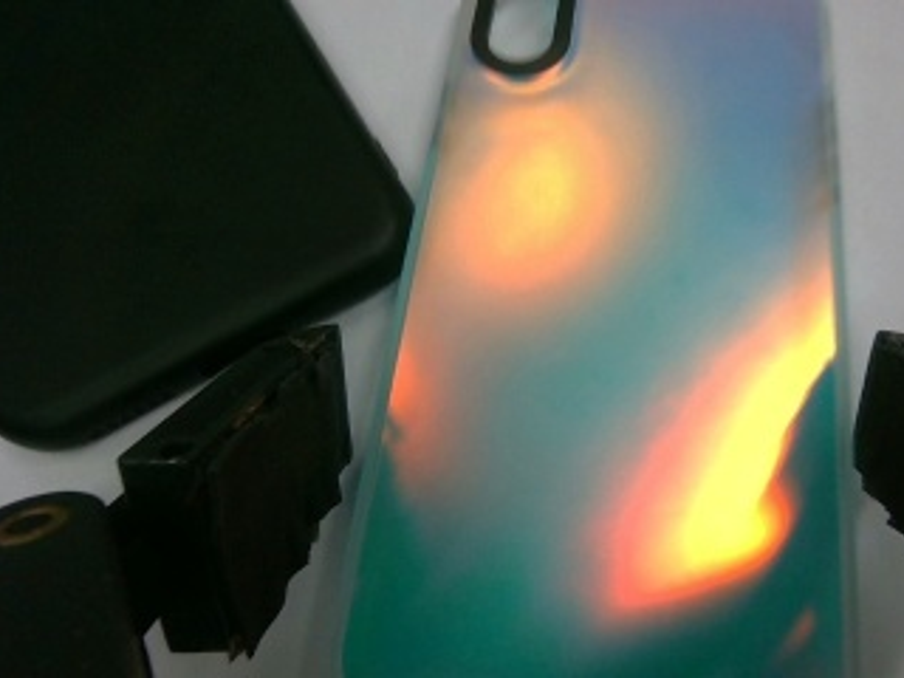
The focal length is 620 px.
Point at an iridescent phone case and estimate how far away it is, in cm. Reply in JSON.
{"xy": [600, 535], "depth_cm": 8.5}
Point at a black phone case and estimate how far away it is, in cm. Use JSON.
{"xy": [182, 207], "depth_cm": 10.9}
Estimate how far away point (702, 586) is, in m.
0.08
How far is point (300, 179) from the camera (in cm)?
11.1
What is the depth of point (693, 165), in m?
0.12
